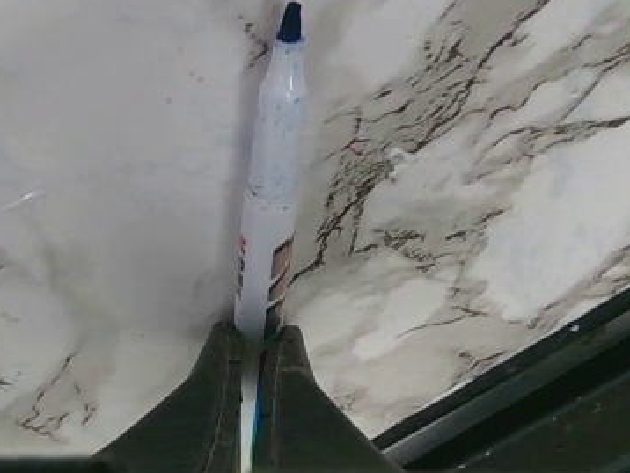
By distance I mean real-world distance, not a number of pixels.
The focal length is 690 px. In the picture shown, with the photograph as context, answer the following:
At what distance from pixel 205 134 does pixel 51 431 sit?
0.284 ft

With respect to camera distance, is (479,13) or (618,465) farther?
(618,465)

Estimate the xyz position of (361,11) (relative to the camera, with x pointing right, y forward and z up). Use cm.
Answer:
(0.7, 11.1, 3.6)

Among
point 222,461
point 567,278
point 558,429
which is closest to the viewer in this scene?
point 222,461

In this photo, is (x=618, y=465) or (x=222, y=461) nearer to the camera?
(x=222, y=461)

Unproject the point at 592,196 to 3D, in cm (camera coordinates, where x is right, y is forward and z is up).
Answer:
(5.8, 14.7, 0.8)

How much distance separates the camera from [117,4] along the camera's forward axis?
10.2 centimetres

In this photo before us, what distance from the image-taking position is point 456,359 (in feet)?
0.565

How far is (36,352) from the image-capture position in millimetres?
142

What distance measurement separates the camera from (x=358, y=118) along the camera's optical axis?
0.123 metres

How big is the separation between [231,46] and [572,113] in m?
0.066

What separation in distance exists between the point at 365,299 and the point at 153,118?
0.206ft

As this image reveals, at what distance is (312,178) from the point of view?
129mm

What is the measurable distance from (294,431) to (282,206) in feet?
0.165

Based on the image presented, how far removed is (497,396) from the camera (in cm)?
19.2

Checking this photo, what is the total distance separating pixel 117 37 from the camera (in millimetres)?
105

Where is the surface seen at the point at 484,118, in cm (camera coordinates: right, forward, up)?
(3.1, 12.9, 2.2)

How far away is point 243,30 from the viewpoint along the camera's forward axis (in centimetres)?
10.9

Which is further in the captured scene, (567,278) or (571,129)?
(567,278)

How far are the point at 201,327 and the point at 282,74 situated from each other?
0.200 feet

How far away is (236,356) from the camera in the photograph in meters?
0.121

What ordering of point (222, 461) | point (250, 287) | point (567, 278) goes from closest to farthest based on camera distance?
point (222, 461) → point (250, 287) → point (567, 278)

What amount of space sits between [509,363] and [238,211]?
9.0cm
